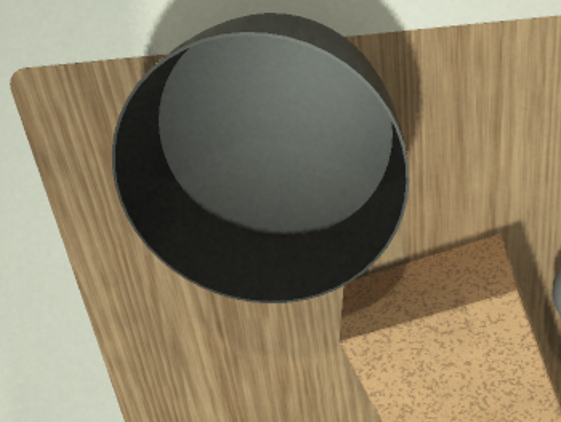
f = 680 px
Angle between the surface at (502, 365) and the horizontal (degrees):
0
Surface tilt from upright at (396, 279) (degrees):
0
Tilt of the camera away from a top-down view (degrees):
30
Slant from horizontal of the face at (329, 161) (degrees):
0
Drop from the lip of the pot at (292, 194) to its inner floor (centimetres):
5
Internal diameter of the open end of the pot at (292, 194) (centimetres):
12
